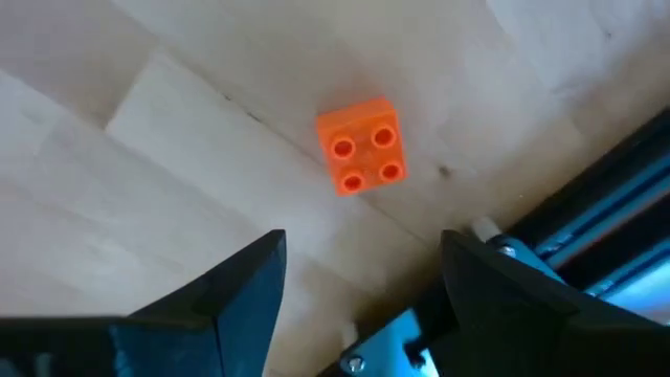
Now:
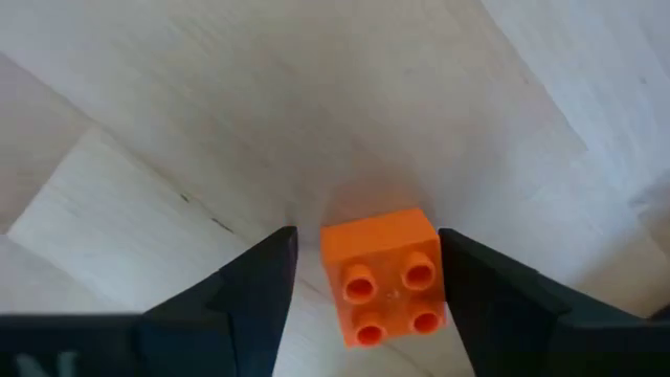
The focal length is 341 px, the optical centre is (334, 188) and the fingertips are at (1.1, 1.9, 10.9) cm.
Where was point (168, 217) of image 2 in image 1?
[215, 112]
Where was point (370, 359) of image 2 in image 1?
[361, 220]
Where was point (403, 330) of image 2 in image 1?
[376, 179]
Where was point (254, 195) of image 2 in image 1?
[274, 93]
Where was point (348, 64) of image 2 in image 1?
out of view
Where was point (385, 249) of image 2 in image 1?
[359, 121]
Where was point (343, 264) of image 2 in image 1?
[331, 134]
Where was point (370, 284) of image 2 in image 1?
[349, 144]
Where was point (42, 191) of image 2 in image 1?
[126, 97]
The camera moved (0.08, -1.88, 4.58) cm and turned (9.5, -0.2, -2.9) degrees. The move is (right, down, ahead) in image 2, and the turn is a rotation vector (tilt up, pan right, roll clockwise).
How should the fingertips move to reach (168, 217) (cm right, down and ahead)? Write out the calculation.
Match in image 1: (215, 112)
Lens distortion: small
Without the rotation = (215, 112) rotated by (-9.5, 0.2, 2.9) degrees = (222, 164)
Parallax in x = 222 - 168 = 54 px
Pixels from centre = 222 - 334 = -112 px
Depth = (focal length * move right - pixels from centre * move ahead) / parallax = (341 * 0.08 - (-112) * 4.58) / 54 = (27.28 - (-512.96)) / 54 = 540.24 / 54 = 10.0 cm
Right of the camera = (x - centre x) * depth / focal length = (168 - 334) * 10.0 / 341 = -4.9 cm
Down from the camera = (y - centre y) * depth / focal length = (217 - 188) * 10.0 / 341 = 0.9 cm
From the fingertips = (right, down, depth) - fingertips = (-4.9, 0.9, 10.0) - (1.1, 1.9, 10.9) = (-6.0, -1.0, -0.9) cm
If I closed now, would that point be between the fingertips? no
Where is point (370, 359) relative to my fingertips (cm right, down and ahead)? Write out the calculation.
Match in image 1: (361, 220)
Lens distortion: small
Without the rotation = (361, 220) rotated by (-9.5, 0.2, 2.9) degrees = (360, 280)
Parallax in y = 280 - 359 = -79 px
Pixels from centre = 280 - 188 = 92 px
Depth = (focal length * move down - pixels from centre * move ahead) / parallax = (341 * (-1.88) - 92 * 4.58) / (-79) = (-641.08 - 421.36) / (-79) = -1062.44 / (-79) = 13.4 cm
Right of the camera = (x - centre x) * depth / focal length = (370 - 334) * 13.4 / 341 = 1.4 cm
Down from the camera = (y - centre y) * depth / focal length = (359 - 188) * 13.4 / 341 = 6.7 cm
From the fingertips = (right, down, depth) - fingertips = (1.4, 6.7, 13.4) - (1.1, 1.9, 10.9) = (0.3, 4.8, 2.5) cm
If I closed now, would that point be between the fingertips? no
